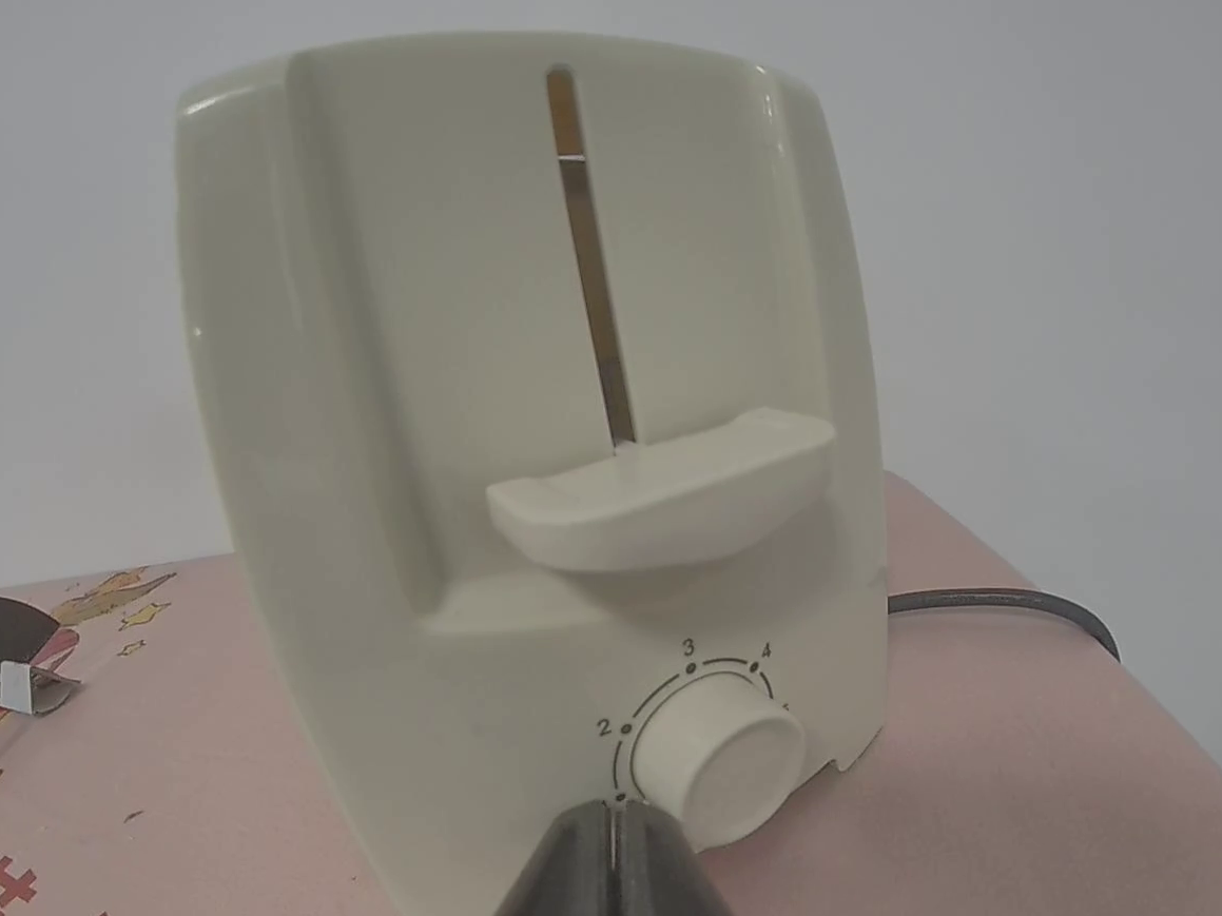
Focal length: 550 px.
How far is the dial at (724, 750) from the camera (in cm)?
9.0
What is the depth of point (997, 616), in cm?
17.4
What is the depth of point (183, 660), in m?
0.246
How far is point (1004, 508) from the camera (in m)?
0.343
